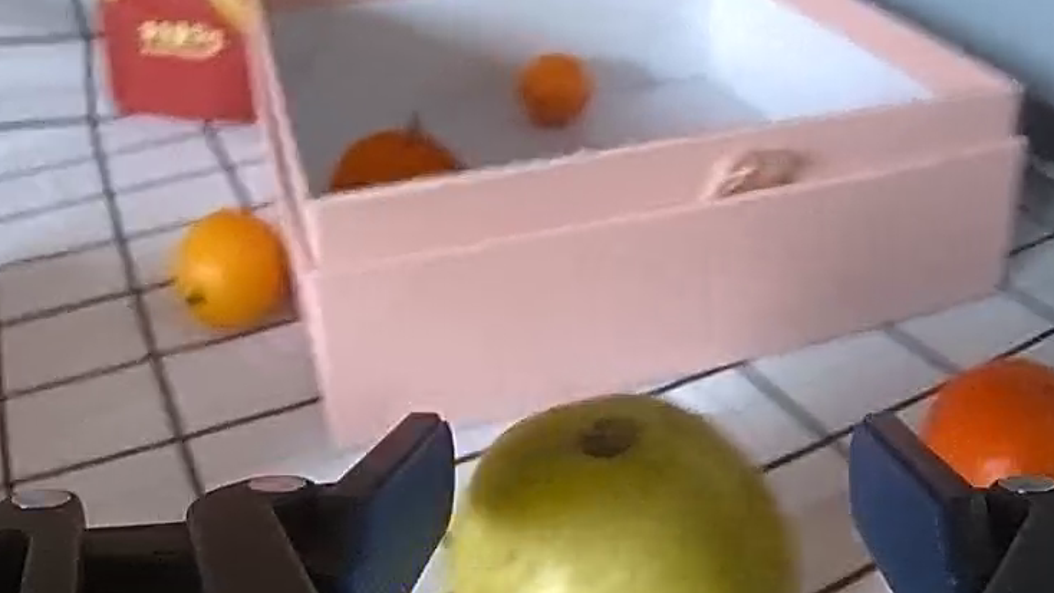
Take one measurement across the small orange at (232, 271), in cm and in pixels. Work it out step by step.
Real span: about 3.3 cm
Endpoints: (204, 215), (257, 321)
Span in the image = sqrt((257 - 204)^2 + (321 - 215)^2) = 119 px
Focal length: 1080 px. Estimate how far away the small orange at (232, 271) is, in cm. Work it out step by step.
Distance from the camera = focal length * real span / span in the image = 1080 * 3.3 / 119 = 29.9 cm
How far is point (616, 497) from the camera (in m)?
0.154
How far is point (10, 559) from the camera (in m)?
0.081
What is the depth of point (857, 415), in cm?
26.8
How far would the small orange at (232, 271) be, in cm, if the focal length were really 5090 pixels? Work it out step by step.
Distance from the camera = focal length * real span / span in the image = 5090 * 3.3 / 119 = 141.2 cm
